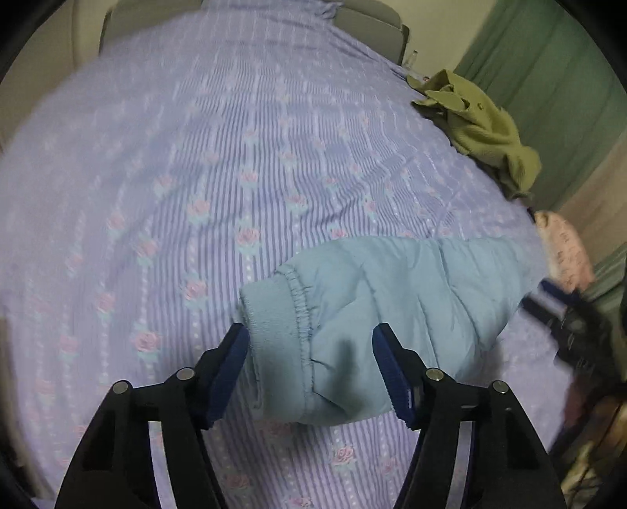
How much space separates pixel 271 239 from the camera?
0.754ft

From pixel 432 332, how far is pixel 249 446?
0.607 feet

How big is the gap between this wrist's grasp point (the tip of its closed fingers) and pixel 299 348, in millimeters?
19

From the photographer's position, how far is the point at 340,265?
169 millimetres

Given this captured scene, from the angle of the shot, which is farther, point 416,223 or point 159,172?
point 416,223

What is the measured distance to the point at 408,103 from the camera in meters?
0.60

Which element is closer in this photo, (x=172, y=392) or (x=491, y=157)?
(x=172, y=392)

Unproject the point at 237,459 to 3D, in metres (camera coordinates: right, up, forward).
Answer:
(-0.060, -0.155, 0.138)

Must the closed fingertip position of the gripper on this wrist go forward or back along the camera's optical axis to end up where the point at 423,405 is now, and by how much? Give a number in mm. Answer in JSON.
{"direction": "back", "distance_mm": 69}

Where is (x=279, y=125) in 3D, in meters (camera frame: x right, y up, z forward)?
(-0.048, 0.210, 0.313)

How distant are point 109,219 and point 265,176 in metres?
0.19

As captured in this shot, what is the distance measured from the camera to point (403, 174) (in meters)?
0.35

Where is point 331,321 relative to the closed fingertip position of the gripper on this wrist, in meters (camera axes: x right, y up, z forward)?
(0.012, -0.001, 0.020)

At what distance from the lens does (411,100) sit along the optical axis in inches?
24.99

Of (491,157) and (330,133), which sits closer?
(330,133)

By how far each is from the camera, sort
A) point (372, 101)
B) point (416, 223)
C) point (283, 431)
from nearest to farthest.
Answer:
1. point (283, 431)
2. point (416, 223)
3. point (372, 101)

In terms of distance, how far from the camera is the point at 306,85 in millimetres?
409

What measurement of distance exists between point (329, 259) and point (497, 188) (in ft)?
2.17

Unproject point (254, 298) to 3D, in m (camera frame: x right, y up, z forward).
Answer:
(-0.036, -0.020, 0.145)

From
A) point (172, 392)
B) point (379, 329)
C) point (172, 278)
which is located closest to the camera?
point (172, 392)

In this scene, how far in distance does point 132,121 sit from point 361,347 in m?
0.45

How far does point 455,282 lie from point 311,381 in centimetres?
19.3

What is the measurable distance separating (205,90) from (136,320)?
406mm

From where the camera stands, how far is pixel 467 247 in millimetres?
264

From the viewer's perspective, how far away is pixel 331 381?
138 millimetres

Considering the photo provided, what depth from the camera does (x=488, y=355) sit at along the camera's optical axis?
257mm

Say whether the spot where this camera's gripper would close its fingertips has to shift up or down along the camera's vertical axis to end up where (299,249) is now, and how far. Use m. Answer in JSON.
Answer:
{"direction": "up", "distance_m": 0.050}
